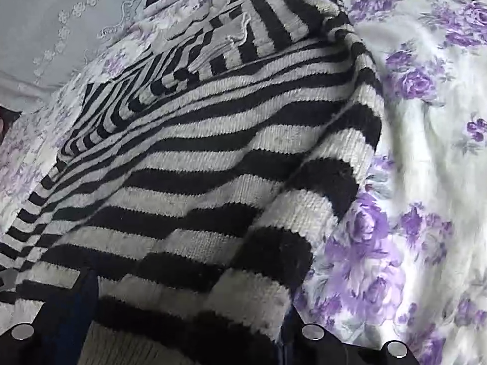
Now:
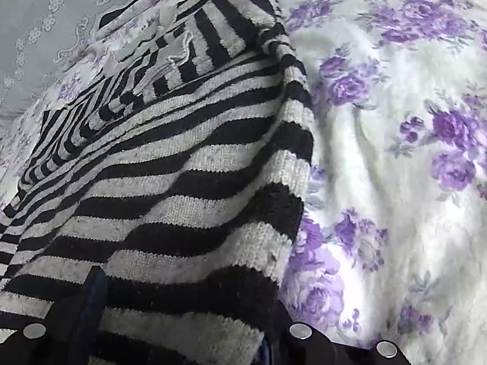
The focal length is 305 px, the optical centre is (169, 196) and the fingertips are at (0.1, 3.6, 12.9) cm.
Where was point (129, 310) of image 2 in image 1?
[188, 287]
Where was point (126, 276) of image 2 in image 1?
[187, 254]
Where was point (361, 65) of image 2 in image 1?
[427, 62]
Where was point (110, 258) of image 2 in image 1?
[169, 233]
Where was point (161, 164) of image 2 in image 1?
[222, 140]
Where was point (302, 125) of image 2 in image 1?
[374, 111]
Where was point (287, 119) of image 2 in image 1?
[361, 102]
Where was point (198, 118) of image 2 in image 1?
[261, 97]
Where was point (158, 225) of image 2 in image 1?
[224, 204]
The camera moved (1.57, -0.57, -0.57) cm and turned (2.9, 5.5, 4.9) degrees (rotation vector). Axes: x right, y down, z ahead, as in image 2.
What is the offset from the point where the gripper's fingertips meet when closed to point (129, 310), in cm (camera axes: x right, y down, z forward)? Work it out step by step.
In image 1: (188, 287)
Lens distortion: too large to triangulate
Depth by eye ≈ 12.1 cm
Right of the camera ≈ -1.7 cm
Down from the camera ≈ 4.8 cm
Offset = (right, down, depth) - fingertips = (-1.7, 4.8, 12.1) - (0.1, 3.6, 12.9) = (-1.8, 1.2, -0.8) cm
Would the fingertips close on that exact spot? yes
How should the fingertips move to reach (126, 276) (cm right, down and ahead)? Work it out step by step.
In image 1: (187, 254)
Lens distortion: small
Corrected for the turn = (187, 254) rotated by (-2.9, -5.5, -4.9) degrees = (163, 270)
Disparity in x = 163 - 126 = 37 px
Pixels from centre = 163 - 169 = -6 px
Depth = (focal length * move right - pixels from centre * move ahead) / disparity = (305 * 1.57 - (-6) * (-0.57)) / 37 = (478.85 - 3.42) / 37 = 475.43 / 37 = 12.8 cm
Right of the camera = (x - centre x) * depth / focal length = (126 - 169) * 12.8 / 305 = -1.8 cm
Down from the camera = (y - centre y) * depth / focal length = (276 - 196) * 12.8 / 305 = 3.4 cm
Offset = (right, down, depth) - fingertips = (-1.8, 3.4, 12.8) - (0.1, 3.6, 12.9) = (-1.9, -0.2, -0.1) cm
Would the fingertips close on that exact spot? yes
